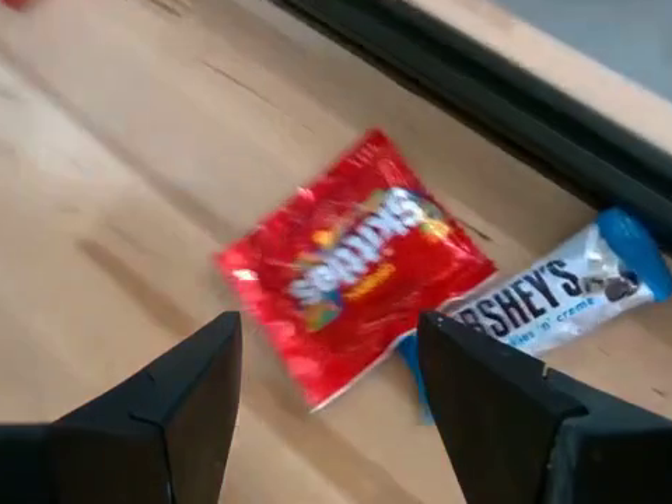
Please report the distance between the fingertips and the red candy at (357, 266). roughly 63 millimeters
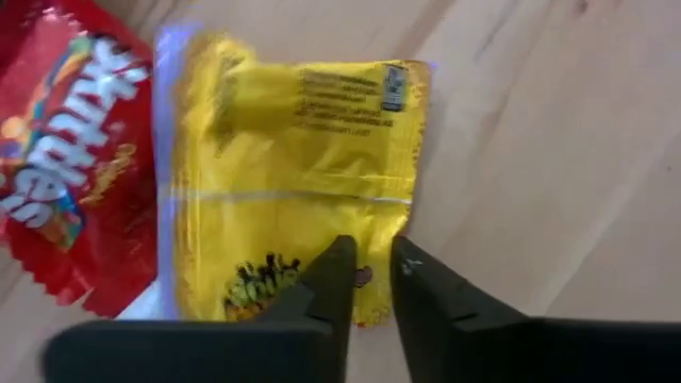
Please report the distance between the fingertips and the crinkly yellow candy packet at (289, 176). roughly 38 millimeters
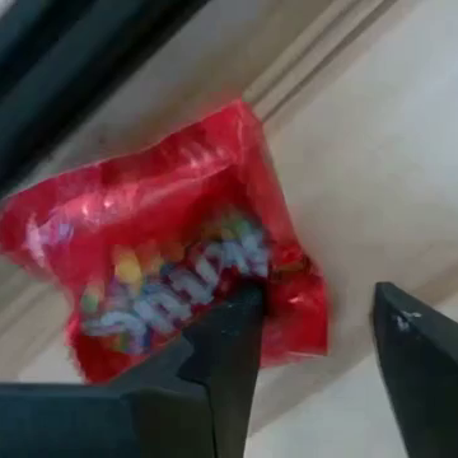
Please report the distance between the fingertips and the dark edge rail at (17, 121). roughly 87 millimeters
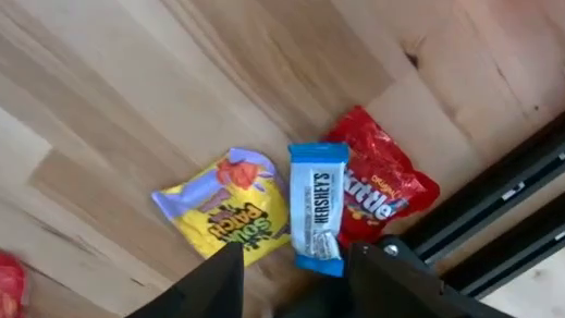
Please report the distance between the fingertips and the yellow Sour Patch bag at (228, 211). roughly 114 millimeters
